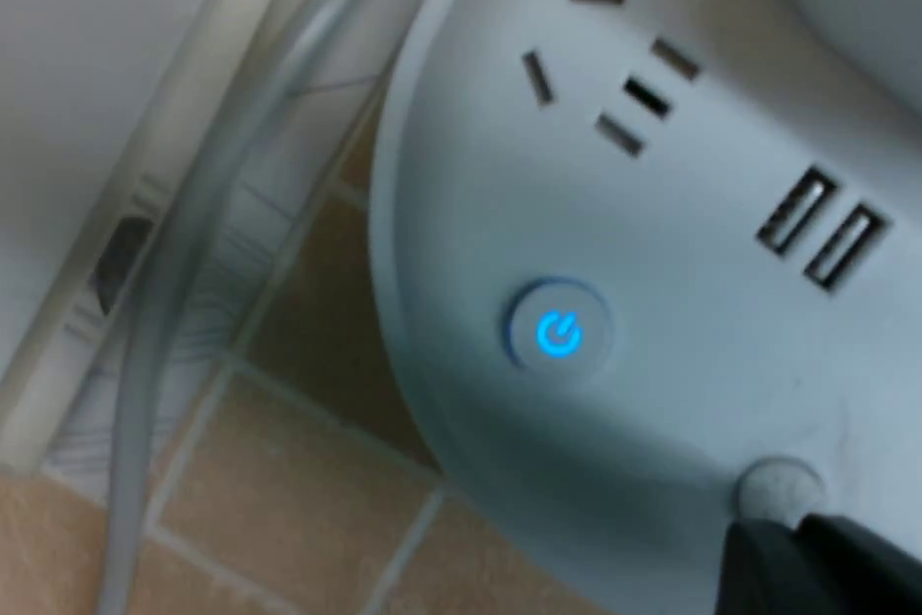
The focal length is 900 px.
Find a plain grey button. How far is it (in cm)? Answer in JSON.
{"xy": [779, 486], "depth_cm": 13.3}
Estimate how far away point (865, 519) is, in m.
0.134
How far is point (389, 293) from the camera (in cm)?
13.8
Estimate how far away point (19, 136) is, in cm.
13.6
